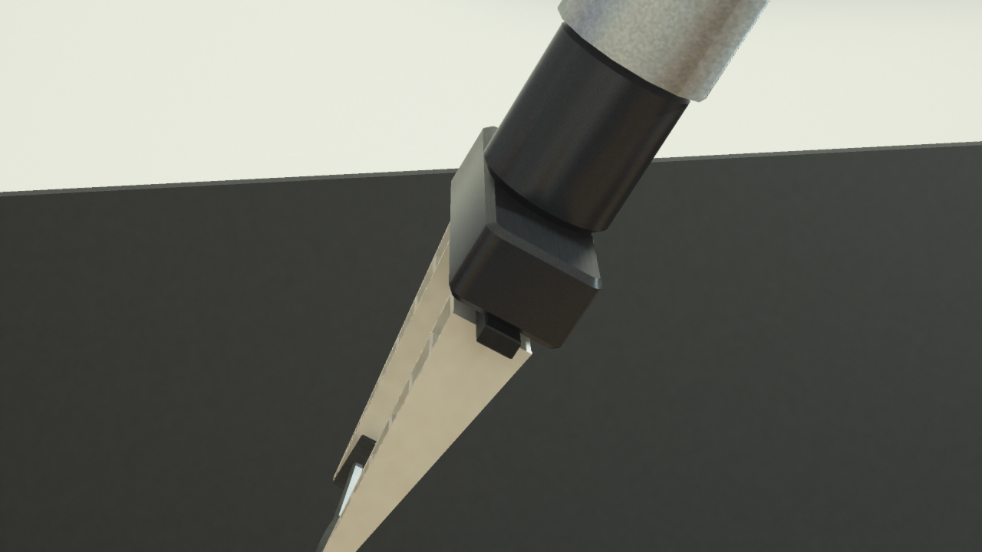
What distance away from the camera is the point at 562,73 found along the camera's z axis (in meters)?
0.460

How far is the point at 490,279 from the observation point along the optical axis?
44.7 cm

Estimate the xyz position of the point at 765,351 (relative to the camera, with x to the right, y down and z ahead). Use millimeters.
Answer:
(176, 48, 1025)

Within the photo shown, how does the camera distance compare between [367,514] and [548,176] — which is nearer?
[548,176]

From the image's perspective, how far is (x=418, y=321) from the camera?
530 mm

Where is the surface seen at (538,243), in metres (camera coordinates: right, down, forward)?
(0.013, -0.009, 0.449)

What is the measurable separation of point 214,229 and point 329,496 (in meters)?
0.178

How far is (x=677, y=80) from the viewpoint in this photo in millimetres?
452

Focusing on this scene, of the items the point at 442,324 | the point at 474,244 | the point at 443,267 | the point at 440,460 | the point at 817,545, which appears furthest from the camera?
the point at 817,545

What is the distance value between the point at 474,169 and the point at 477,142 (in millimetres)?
21

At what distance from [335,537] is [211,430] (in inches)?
17.76

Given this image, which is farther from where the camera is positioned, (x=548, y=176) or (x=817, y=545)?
(x=817, y=545)

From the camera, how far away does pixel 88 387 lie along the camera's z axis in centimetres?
91.8

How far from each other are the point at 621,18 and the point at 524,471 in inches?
22.98

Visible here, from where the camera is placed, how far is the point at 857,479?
3.475 ft

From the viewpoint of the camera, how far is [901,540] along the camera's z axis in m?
1.076

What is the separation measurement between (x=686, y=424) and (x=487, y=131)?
1.745 ft

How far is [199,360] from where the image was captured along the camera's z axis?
931 millimetres

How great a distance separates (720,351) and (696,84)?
0.576m

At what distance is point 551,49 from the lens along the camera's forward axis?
18.41 inches

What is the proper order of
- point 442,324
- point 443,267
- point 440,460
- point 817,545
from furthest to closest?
point 817,545 → point 440,460 → point 443,267 → point 442,324

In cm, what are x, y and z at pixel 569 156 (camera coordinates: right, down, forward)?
(2.3, -3.5, 46.2)

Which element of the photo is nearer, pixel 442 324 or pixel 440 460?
pixel 442 324
